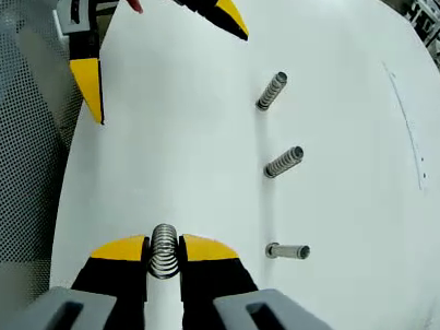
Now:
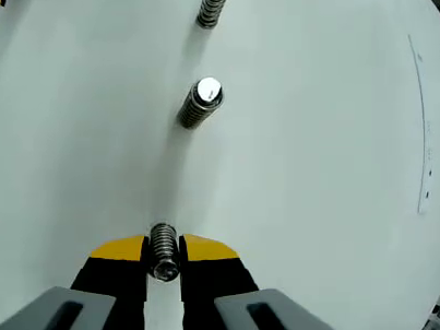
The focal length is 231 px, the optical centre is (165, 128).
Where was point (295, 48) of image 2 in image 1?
[314, 110]
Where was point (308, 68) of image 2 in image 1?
[324, 121]
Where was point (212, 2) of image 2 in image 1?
[270, 95]
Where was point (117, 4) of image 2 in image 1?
[201, 100]
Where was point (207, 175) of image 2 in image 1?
[288, 203]
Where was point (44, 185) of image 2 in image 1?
hidden
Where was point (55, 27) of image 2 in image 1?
[159, 120]
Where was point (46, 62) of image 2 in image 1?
[162, 149]
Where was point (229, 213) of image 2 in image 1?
[304, 222]
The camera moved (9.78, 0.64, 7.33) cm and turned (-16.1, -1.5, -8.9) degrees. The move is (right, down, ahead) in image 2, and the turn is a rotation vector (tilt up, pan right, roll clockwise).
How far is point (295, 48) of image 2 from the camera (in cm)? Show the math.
In image 1: (314, 110)
Lens distortion: too large to triangulate
Estimated depth ≈ 17.0 cm
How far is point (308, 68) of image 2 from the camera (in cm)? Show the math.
In image 1: (324, 121)
Lens distortion: too large to triangulate
Estimated depth ≈ 16.8 cm
